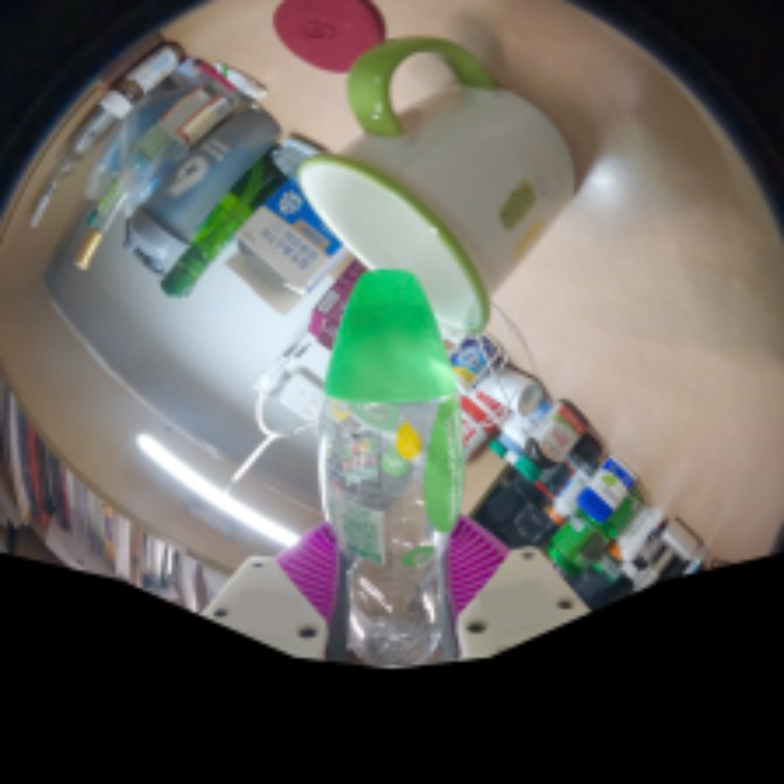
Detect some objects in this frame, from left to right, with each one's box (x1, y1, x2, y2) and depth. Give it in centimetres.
blue and white box: [238, 178, 346, 294]; 31.1 cm
white power strip: [276, 371, 322, 420]; 62.7 cm
purple box: [308, 259, 368, 350]; 38.4 cm

